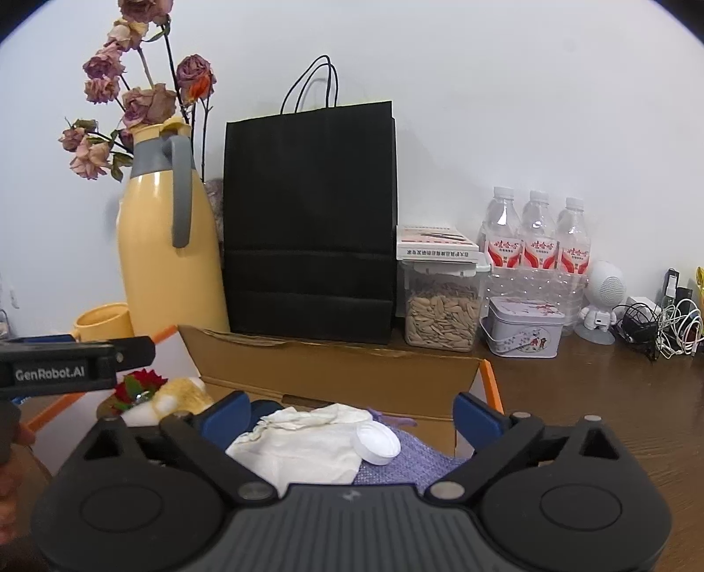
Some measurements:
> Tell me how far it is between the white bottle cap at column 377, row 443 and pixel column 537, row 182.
48.5 cm
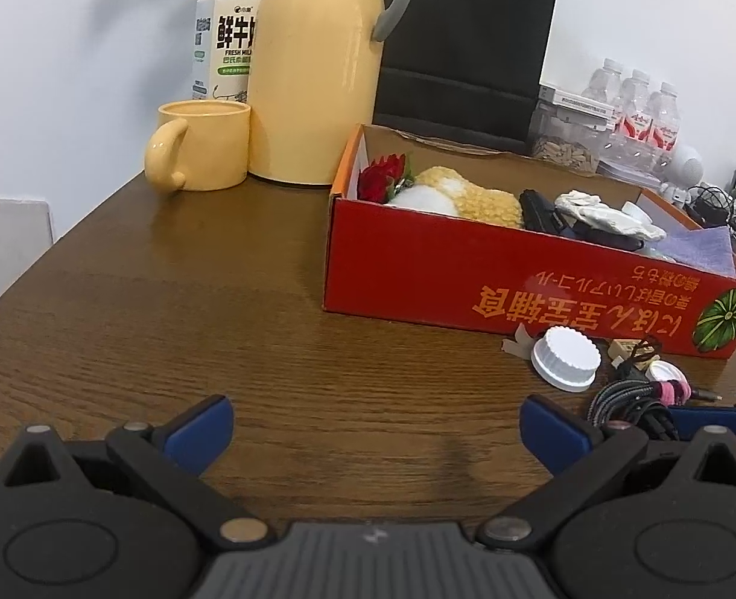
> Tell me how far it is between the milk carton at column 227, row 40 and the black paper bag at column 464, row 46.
29.8 cm
